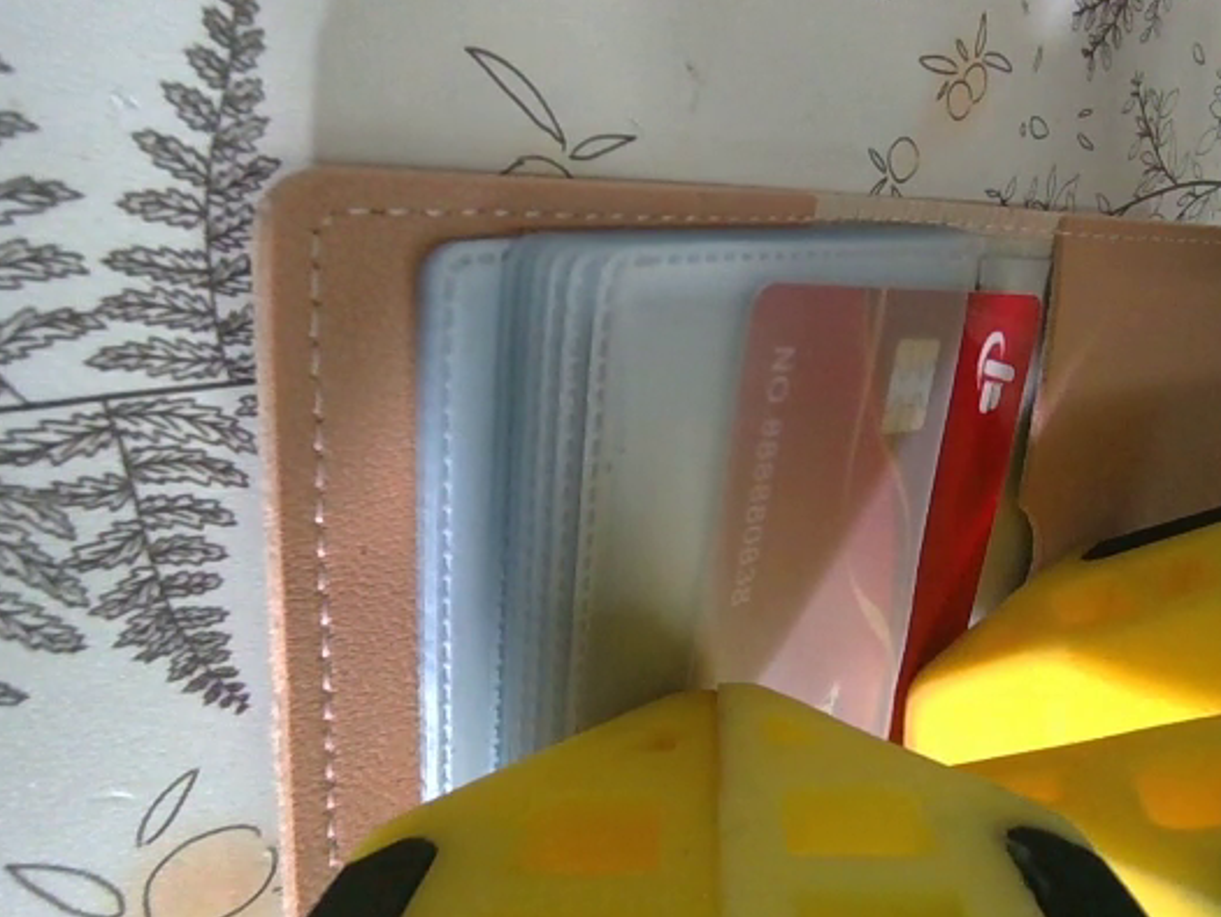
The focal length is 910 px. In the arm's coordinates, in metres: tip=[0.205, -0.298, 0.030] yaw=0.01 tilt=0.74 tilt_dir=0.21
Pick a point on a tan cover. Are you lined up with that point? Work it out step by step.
Tan cover: at (1166, 309)
Spot straight below the gripper: (624, 665)
Offset right in the picture: about 0.095 m
Offset up in the picture: about 0.029 m
Picture right, in the arm's axes = (cos(yaw), sin(yaw)) = (cos(0.01), sin(0.01)) = (1.000, 0.010)
Picture up, in the arm's axes = (-sin(yaw), cos(yaw)) = (-0.010, 1.000)
Move = offset right * picture right + offset up * picture up = 0.095 * (1.000, 0.010) + 0.029 * (-0.010, 1.000) = (0.095, 0.030) m
Target = tip + move = (0.205, -0.298) + (0.095, 0.030) = (0.300, -0.268) m
Length of the move = sqrt(0.095^2 + 0.030^2) = 0.100 m
Lined up (within 0.02 m)? 0.100 >= 0.02, so no
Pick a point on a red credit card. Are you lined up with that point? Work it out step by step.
Red credit card: at (846, 377)
Spot straight below the gripper: (624, 665)
Offset right in the picture: about 0.018 m
Offset up in the picture: about 0.035 m
Picture right, in the arm's axes = (cos(yaw), sin(yaw)) = (cos(0.01), sin(0.01)) = (1.000, 0.010)
Picture up, in the arm's axes = (-sin(yaw), cos(yaw)) = (-0.010, 1.000)
Move = offset right * picture right + offset up * picture up = 0.018 * (1.000, 0.010) + 0.035 * (-0.010, 1.000) = (0.018, 0.035) m
Target = tip + move = (0.205, -0.298) + (0.018, 0.035) = (0.223, -0.263) m
Length of the move = sqrt(0.018^2 + 0.035^2) = 0.039 m
Lined up (within 0.02 m)? 0.039 >= 0.02, so no
